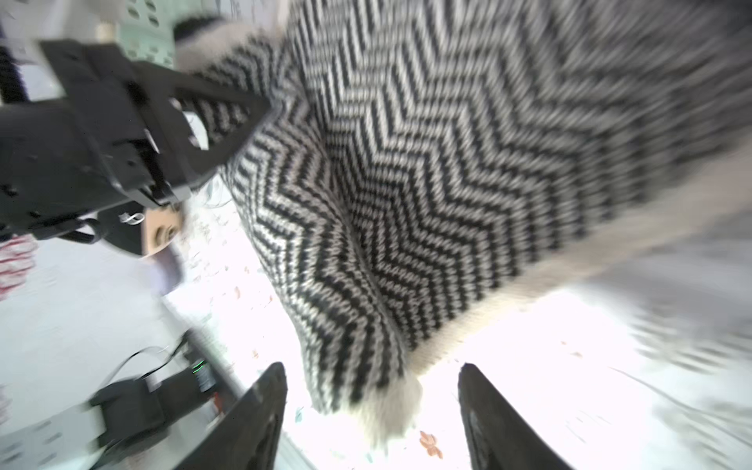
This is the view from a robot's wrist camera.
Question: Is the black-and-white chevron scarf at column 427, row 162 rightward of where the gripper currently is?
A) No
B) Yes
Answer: B

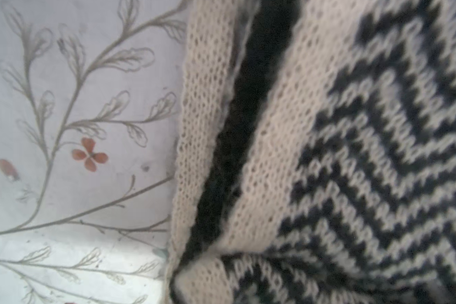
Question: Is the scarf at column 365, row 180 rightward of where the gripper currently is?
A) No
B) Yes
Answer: B

